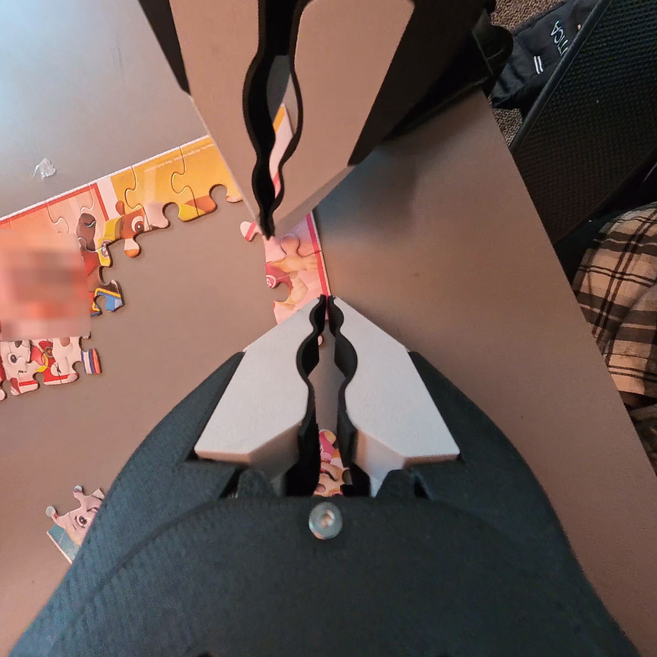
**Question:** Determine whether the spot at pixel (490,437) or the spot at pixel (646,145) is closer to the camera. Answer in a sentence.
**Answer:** In the depth comparison of the spot at pixel (490,437) and the spot at pixel (646,145), the closer one is the spot at pixel (490,437).

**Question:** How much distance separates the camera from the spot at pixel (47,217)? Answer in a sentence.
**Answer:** The picture puts the spot at pixel (47,217) at a depth of 0.179 metres.

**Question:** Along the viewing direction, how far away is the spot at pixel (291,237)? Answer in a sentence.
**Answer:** Measured from the camera, the spot at pixel (291,237) is 0.155 metres away.

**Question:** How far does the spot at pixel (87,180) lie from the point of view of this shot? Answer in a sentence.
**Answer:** In camera coordinates, the spot at pixel (87,180) has a depth of 0.172 metres.

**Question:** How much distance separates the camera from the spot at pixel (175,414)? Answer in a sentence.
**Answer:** The camera is separated from the spot at pixel (175,414) by 0.073 metres.

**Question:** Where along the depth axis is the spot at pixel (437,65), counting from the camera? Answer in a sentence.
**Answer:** The spot at pixel (437,65) lies at roughly 0.071 metres from the camera.

